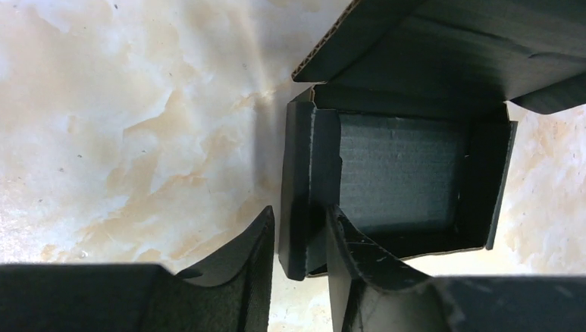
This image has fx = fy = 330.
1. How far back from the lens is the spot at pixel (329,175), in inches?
5.8 in.
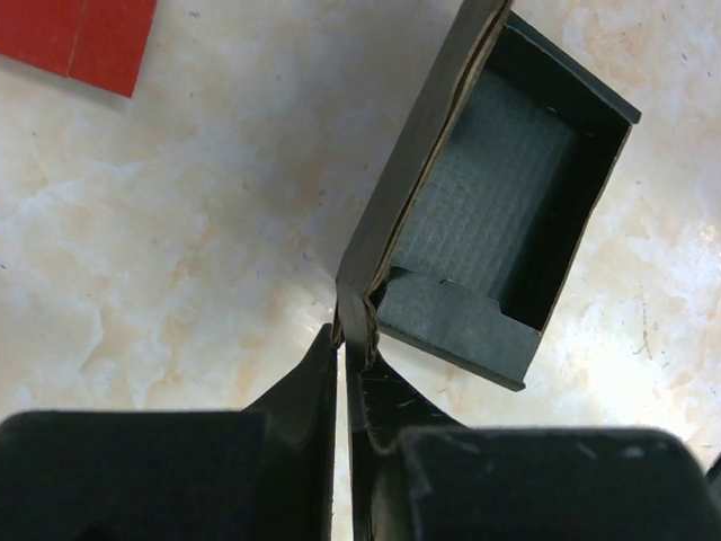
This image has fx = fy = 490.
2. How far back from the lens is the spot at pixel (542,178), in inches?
9.1 in.
